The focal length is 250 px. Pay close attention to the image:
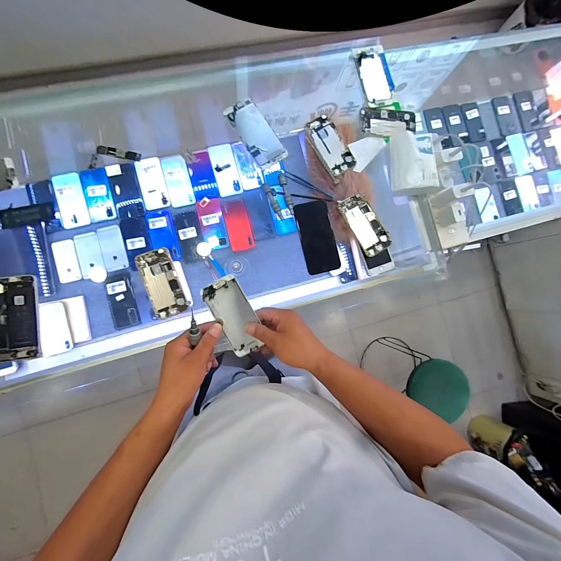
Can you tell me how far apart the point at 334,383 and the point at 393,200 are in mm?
757

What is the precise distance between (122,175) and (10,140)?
515 mm

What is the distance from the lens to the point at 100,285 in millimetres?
736

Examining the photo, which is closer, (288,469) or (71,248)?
(288,469)

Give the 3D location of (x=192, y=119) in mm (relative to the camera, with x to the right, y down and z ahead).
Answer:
(-263, -483, 753)

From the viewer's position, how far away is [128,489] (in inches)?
12.17

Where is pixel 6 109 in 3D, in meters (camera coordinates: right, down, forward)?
(-0.924, -0.575, 0.848)

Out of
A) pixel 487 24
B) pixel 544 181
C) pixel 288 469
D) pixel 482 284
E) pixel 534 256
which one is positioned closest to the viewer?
pixel 288 469

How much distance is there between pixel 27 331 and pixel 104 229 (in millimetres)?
368

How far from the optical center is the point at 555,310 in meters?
1.302

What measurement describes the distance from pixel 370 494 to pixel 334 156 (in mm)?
582

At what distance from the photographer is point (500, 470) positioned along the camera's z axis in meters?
0.287

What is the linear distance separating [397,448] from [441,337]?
4.680 ft

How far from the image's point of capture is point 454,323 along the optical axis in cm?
161.5

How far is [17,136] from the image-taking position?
0.895 meters

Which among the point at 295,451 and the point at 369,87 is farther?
the point at 369,87

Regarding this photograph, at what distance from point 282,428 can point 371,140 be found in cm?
59.8

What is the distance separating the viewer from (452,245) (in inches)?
23.48

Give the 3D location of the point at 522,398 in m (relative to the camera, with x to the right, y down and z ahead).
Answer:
(1.421, 0.694, 1.479)

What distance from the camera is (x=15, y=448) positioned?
134.5 centimetres

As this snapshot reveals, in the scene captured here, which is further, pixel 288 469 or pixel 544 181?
pixel 544 181

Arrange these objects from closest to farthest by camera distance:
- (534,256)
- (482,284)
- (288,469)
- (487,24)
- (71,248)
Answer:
(288,469)
(71,248)
(534,256)
(482,284)
(487,24)

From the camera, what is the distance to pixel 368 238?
1.794 ft
